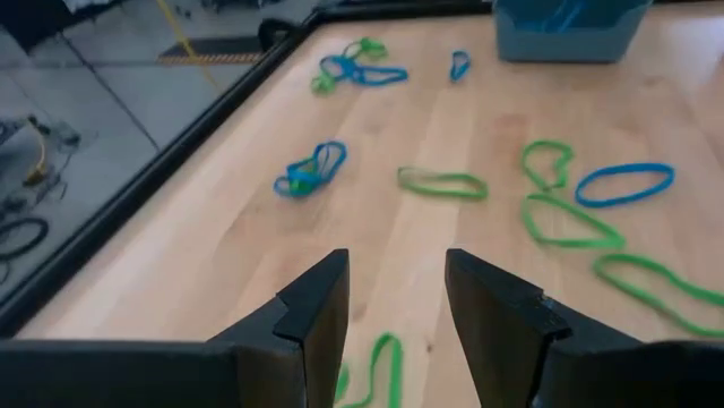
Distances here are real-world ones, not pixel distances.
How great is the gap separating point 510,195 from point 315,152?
0.181 meters

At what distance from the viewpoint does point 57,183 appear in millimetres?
2122

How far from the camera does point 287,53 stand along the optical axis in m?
0.573

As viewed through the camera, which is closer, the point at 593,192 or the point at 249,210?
the point at 593,192

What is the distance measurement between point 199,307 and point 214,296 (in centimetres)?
1.2

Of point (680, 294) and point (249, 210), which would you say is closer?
point (680, 294)

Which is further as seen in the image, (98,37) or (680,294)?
(98,37)

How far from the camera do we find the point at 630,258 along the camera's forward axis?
0.759ft

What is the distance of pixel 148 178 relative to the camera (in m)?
0.373

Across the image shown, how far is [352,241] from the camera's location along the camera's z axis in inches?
11.15

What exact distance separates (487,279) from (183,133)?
1.403ft

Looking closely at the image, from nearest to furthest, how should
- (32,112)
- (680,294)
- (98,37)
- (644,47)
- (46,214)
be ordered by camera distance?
(680,294) < (644,47) < (46,214) < (32,112) < (98,37)

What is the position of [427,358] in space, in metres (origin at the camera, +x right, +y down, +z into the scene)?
(0.036, 0.087, 0.211)

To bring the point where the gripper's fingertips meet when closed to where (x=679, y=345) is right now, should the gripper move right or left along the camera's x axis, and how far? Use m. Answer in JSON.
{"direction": "right", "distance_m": 0.023}

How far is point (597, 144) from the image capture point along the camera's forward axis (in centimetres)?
31.5

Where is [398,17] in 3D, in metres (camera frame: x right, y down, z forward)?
(0.057, -0.318, 0.612)

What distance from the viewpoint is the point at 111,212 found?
33.9 cm

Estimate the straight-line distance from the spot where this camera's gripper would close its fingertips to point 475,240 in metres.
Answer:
0.169

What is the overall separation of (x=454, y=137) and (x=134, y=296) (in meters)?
0.307

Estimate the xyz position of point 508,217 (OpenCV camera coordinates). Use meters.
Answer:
(0.108, 0.007, 0.274)

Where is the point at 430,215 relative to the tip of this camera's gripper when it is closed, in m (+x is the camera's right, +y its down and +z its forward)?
(0.041, -0.013, 0.179)

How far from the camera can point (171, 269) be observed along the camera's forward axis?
11.58 inches

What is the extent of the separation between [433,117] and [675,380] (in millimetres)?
368

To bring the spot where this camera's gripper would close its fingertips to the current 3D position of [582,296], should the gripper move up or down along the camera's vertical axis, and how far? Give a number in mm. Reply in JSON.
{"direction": "down", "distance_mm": 35}

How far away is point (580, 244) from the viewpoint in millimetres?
246

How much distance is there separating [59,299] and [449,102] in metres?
0.402

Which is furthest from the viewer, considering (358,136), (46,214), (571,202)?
(46,214)
